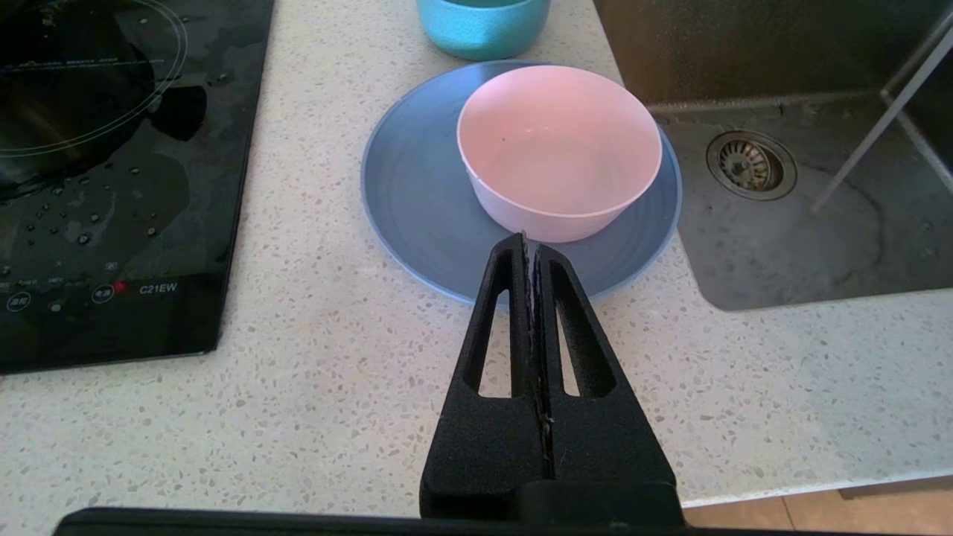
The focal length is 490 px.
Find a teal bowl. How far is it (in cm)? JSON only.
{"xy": [485, 30], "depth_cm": 35.7}
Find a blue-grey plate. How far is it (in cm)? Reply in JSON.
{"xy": [435, 228], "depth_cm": 30.1}
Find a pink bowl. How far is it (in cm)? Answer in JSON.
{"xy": [557, 131], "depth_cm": 33.0}
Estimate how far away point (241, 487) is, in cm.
24.3
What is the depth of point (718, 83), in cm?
65.1
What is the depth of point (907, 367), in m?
0.276
